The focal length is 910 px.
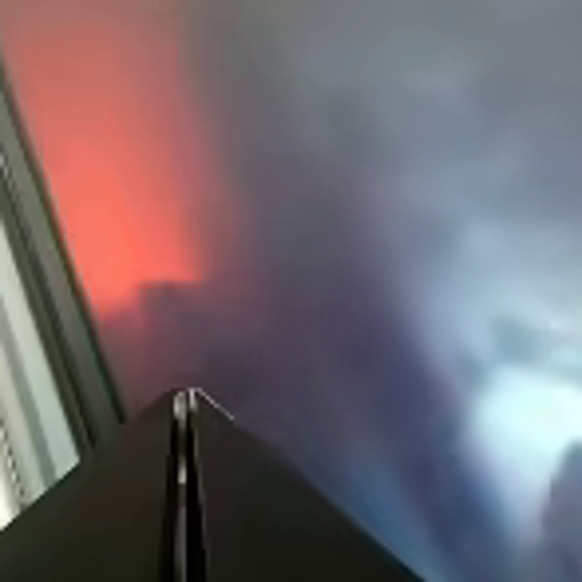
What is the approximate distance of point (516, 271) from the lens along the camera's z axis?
1.572ft

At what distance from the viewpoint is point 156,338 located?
20.02 inches

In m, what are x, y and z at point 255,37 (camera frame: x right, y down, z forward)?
(-0.023, -0.161, 0.581)

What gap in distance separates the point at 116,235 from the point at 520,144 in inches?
9.21

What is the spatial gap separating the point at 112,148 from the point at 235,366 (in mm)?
176

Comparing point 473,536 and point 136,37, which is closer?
point 473,536

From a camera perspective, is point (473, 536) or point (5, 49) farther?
point (5, 49)

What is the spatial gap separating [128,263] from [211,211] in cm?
5.8

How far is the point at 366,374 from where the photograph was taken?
0.474m

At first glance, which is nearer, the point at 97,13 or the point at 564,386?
the point at 564,386

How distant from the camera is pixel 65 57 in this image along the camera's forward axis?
2.016 feet

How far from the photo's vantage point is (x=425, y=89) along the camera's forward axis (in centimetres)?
53.6

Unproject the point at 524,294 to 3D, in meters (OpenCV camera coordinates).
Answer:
(0.116, 0.002, 0.473)

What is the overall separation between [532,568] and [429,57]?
288 mm

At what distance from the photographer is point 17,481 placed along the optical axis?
0.490 meters

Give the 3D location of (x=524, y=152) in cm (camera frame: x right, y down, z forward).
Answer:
(12.3, -7.4, 50.6)

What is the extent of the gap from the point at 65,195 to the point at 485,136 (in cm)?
25.4

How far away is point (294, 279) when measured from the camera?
1.659 ft

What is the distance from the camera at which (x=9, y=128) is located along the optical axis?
23.67 inches

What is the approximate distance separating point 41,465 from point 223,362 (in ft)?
0.384

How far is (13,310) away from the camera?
0.539 m
